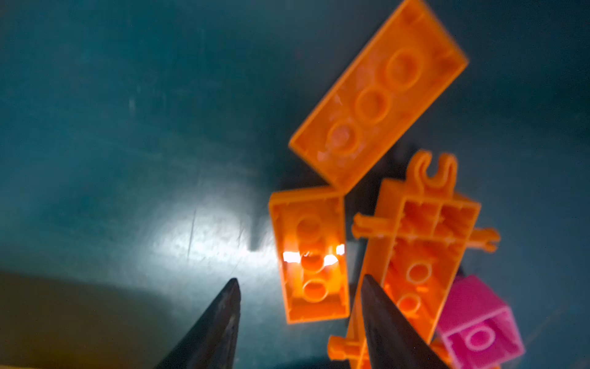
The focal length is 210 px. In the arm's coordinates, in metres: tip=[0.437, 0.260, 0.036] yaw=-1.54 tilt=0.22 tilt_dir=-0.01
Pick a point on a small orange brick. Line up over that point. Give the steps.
Small orange brick: at (311, 255)
Going straight down, the gripper lands at: (293, 280)
Offset right in the image ≈ 0.008 m
Offset up in the image ≈ 0.012 m
Image right, in the arm's axes = (cos(yaw), sin(yaw)) = (cos(-1.54), sin(-1.54)) = (0.031, -1.000)
Image up, in the arm's axes = (-sin(yaw), cos(yaw)) = (1.000, 0.031)
Move = offset right × image right + offset up × image up = 0.008 × (0.031, -1.000) + 0.012 × (1.000, 0.031) = (0.012, -0.008) m
New position = tip + move = (0.437, 0.260) + (0.012, -0.008) = (0.449, 0.252) m
Distance to move = √(0.012² + (-0.008)²) = 0.014 m
Already lined up (within 0.02 m)? 0.014 < 0.02, so yes
